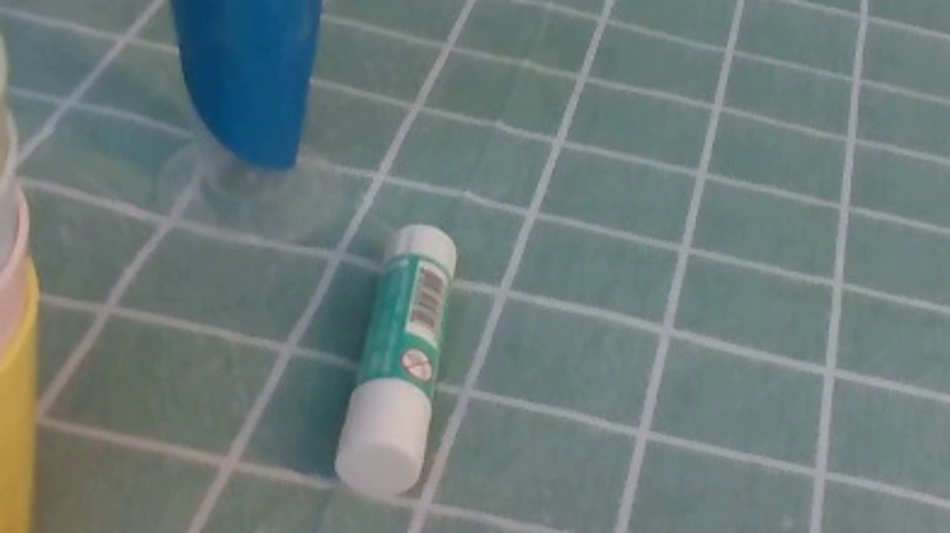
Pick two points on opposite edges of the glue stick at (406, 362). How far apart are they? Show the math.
Actual size ≈ 1.8 cm
Edges: (365, 354), (436, 368)
Size in pixels = √((436 - 365)² + (368 - 354)²) = 72 px
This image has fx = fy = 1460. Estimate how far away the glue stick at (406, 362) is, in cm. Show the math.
Distance from the camera = focal length · actual size / size in pixels = 1460 · 1.8 / 72 = 36.5 cm
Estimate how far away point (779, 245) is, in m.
0.470
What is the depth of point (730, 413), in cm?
40.7
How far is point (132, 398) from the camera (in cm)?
37.3
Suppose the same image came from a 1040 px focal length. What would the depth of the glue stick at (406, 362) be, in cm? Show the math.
Distance from the camera = focal length · actual size / size in pixels = 1040 · 1.8 / 72 = 26.0 cm
